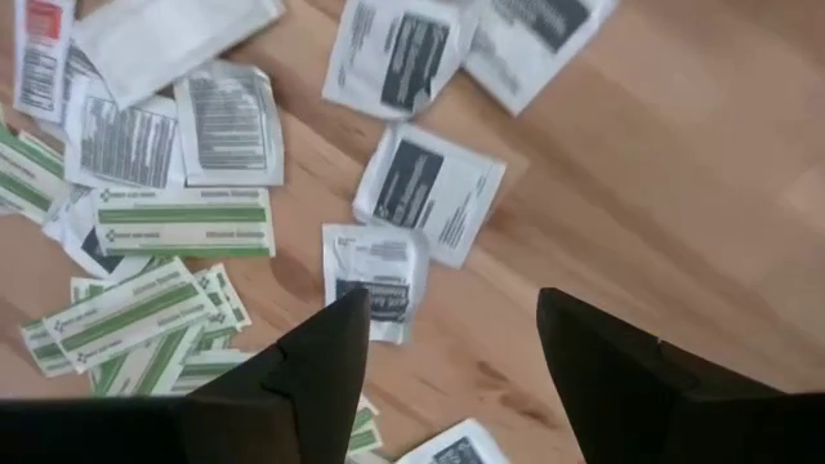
You point straight at the white printed packet at <227, 111> after moving ten centimetres to the left and four centimetres up.
With the gripper as reference, the small white packet at <377, 257> sits to the left.
Looking through the camera, the white printed packet at <227, 111> is about nineteen centimetres away.
The fingertips would come level with the small white packet at <377, 257> after a forward move of eight centimetres.
